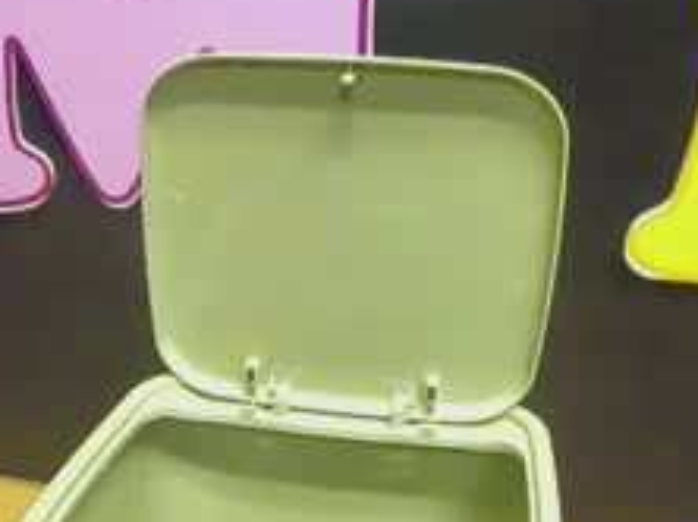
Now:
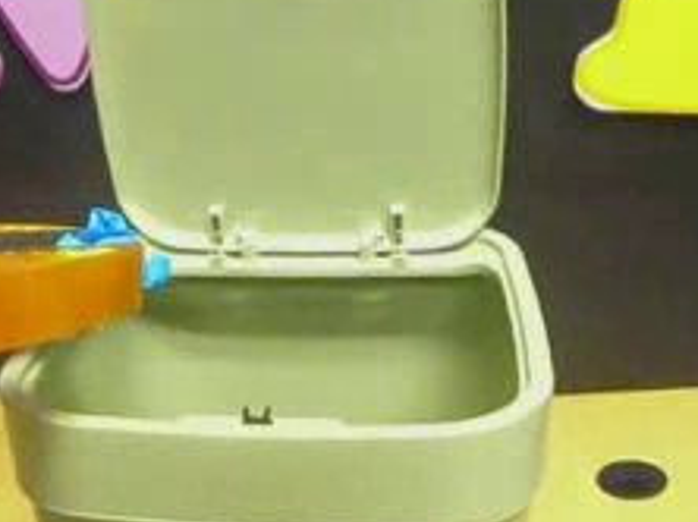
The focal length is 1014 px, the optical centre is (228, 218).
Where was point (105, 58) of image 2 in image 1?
[158, 191]
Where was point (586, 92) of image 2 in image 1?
[636, 260]
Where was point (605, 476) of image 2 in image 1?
out of view
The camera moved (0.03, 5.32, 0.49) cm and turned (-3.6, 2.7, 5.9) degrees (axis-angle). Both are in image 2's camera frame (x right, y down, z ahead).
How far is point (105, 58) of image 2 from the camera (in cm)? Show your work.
Same point in image 1: (158, 191)
Lens distortion: too large to triangulate
Depth by eye ≈ 47.6 cm
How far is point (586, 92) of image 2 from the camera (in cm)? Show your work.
Same point in image 1: (636, 260)
Lens distortion: too large to triangulate
Depth by eye ≈ 64.5 cm
